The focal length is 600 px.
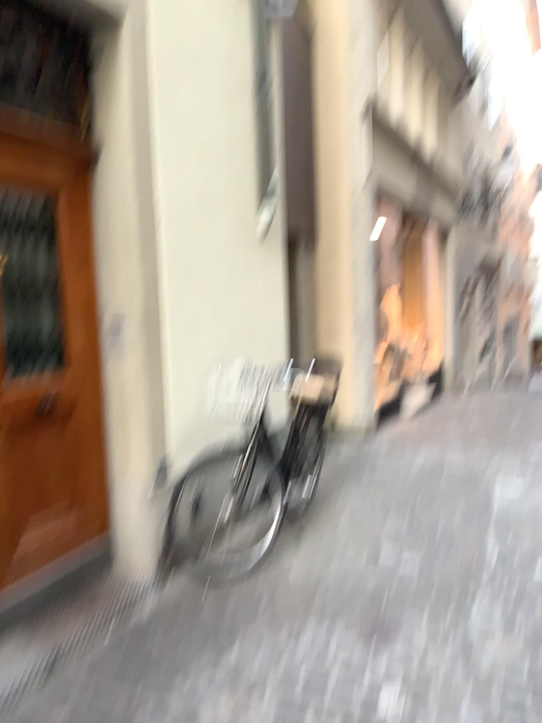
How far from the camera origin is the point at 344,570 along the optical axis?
3.41m

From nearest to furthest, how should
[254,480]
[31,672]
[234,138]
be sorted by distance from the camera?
1. [31,672]
2. [234,138]
3. [254,480]

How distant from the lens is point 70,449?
306 centimetres

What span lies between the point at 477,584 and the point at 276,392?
6.46 ft

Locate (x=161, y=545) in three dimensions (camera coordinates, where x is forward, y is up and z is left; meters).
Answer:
(3.23, -0.99, 0.59)

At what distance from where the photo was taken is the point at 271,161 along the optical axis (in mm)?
4465

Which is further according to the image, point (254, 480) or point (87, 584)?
point (254, 480)

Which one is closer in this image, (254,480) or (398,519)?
(398,519)

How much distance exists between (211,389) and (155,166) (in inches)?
50.9

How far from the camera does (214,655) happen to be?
2.58 meters

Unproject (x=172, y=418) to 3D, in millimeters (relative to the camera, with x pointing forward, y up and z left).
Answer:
(3334, -323, 552)

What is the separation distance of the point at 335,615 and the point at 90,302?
1991 millimetres

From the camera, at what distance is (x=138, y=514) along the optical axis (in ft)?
10.3

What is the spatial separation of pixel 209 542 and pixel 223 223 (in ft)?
6.60

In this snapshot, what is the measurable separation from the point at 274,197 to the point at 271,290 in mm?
699

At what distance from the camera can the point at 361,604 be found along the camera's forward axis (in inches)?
119

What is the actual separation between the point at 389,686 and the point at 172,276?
2233 mm

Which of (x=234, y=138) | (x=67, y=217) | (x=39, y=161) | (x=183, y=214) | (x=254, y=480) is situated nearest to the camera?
(x=39, y=161)

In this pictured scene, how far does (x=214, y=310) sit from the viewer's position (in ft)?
12.3

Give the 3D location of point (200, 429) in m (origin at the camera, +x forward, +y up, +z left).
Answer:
(3.61, -0.42, 0.43)

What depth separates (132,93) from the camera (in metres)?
2.97

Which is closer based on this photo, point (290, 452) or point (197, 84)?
point (197, 84)

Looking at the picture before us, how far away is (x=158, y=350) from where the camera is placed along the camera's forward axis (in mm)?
3141
